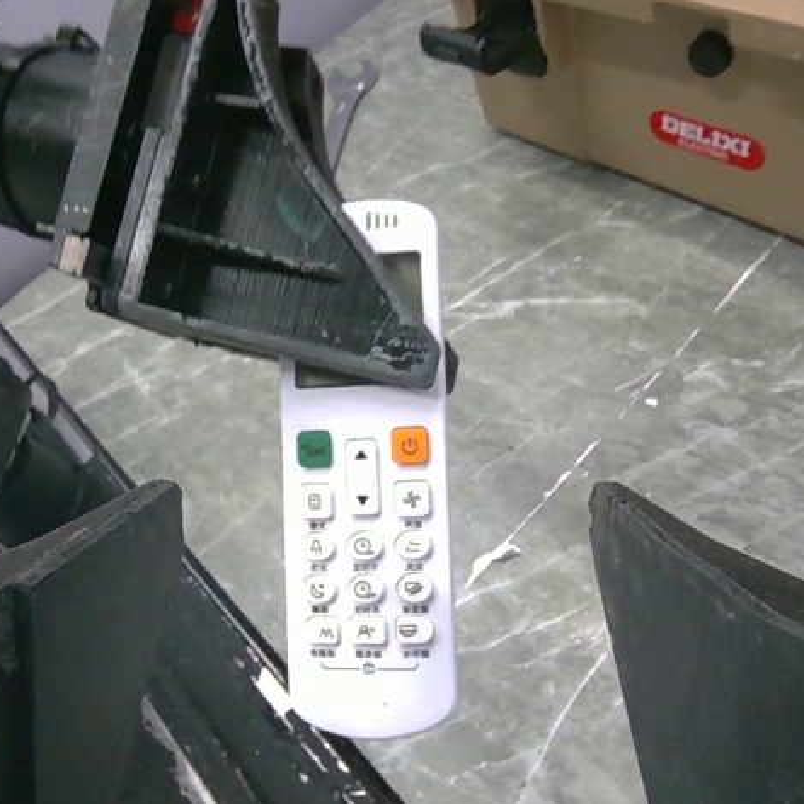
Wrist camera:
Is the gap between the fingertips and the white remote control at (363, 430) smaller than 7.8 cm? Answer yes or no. yes
